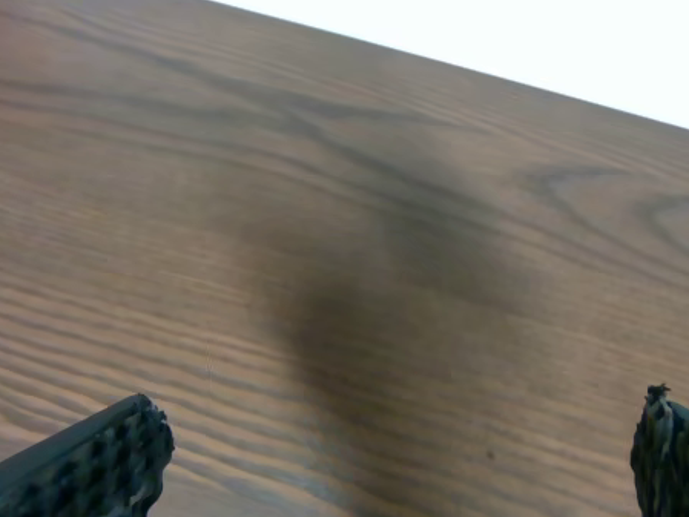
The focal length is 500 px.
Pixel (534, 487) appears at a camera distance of 27.3 cm.
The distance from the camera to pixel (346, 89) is 40.3 cm.
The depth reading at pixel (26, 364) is 30.3 cm.
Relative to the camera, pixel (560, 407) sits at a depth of 29.3 cm.
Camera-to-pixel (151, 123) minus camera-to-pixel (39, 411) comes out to 9.1 cm.
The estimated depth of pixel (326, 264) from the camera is 33.4 cm.
